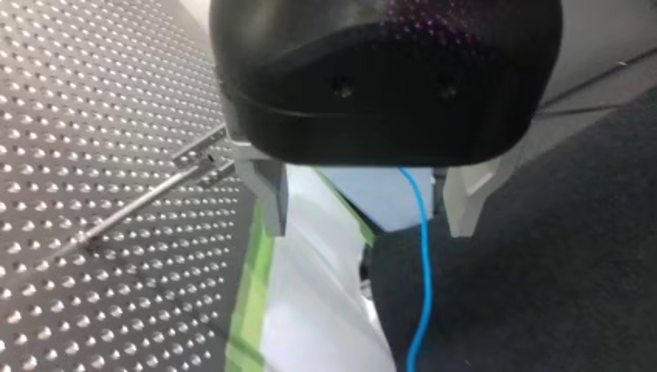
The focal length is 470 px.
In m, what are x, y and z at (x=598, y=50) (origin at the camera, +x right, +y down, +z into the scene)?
(0.627, -0.356, 1.118)

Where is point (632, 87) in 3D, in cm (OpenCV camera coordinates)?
(67.2, -25.5, 106.0)

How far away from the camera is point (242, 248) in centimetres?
51.9

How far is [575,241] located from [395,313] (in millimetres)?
311

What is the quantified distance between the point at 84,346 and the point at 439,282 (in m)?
0.606

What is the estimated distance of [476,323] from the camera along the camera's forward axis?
0.751m

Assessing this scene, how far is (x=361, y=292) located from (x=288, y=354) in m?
0.335

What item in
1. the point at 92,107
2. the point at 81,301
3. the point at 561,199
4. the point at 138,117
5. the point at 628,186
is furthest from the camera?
the point at 561,199

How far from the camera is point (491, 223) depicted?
31.97 inches

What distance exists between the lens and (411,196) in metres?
1.122

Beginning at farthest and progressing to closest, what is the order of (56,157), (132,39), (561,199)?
(561,199)
(132,39)
(56,157)

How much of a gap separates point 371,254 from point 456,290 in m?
0.202

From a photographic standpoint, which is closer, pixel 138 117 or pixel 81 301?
pixel 81 301

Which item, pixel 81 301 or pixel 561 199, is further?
pixel 561 199

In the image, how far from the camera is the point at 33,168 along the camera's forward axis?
1.102 ft

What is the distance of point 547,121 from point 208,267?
3.238 feet

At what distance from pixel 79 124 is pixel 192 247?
0.143 meters

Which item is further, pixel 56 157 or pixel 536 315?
pixel 536 315

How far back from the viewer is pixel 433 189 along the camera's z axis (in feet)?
4.004

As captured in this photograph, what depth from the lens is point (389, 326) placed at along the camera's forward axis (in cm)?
81.9

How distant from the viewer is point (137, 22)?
55.3 centimetres

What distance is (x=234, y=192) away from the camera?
560 mm

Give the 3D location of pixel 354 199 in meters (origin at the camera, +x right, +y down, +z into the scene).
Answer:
(0.040, -0.003, 0.941)
